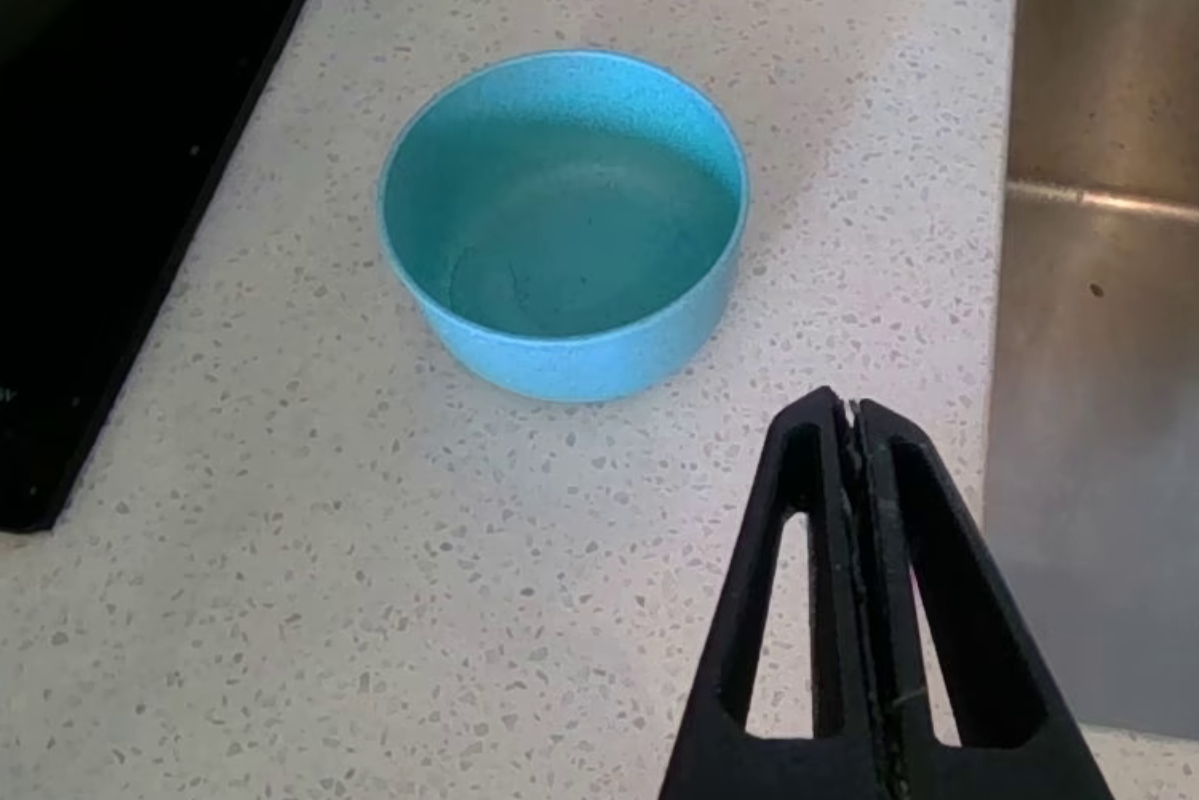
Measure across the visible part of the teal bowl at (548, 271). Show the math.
True span ≈ 11.1 cm
Endpoints: (524, 395), (591, 50)
Apparent span = √((591 − 524)² + (395 − 50)²) = 351 px
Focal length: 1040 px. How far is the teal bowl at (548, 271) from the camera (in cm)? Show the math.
Distance = focal length × true span ÷ apparent span = 1040 × 11.1 ÷ 351 = 32.9 cm
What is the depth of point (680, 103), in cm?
32.3
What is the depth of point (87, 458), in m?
0.322
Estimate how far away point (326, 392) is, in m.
0.332
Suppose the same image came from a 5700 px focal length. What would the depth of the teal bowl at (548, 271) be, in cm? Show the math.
Distance = focal length × true span ÷ apparent span = 5700 × 11.1 ÷ 351 = 180.3 cm
